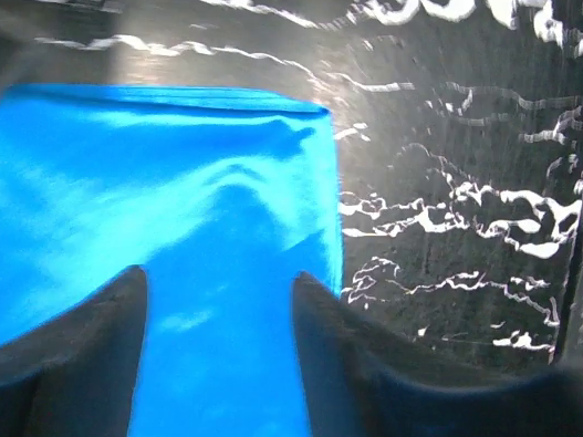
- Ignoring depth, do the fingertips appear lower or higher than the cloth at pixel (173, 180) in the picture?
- Lower.
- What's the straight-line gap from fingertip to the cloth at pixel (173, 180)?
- 148 millimeters.
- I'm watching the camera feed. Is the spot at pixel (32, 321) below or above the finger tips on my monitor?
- Below.
